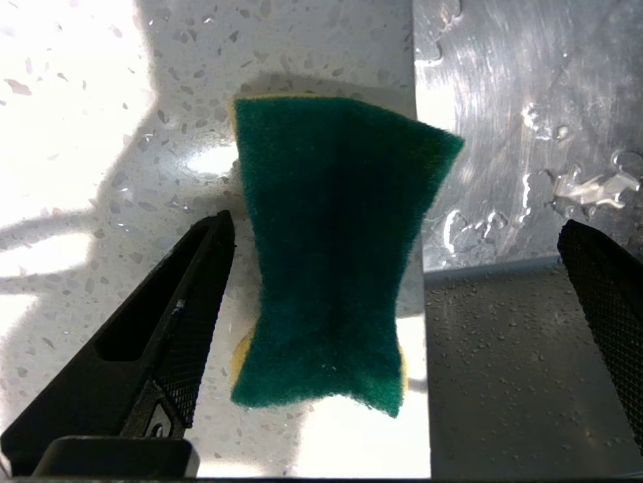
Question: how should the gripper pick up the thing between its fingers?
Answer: squeeze gently across the narrow middle

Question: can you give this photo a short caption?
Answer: green scrubbing sponge beside a metal sink

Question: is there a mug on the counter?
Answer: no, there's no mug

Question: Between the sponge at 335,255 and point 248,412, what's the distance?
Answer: Approx. 3.0 inches.

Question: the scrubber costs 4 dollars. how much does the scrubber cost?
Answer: it costs 4 dollars.

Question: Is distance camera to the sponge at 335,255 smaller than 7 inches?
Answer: Yes.

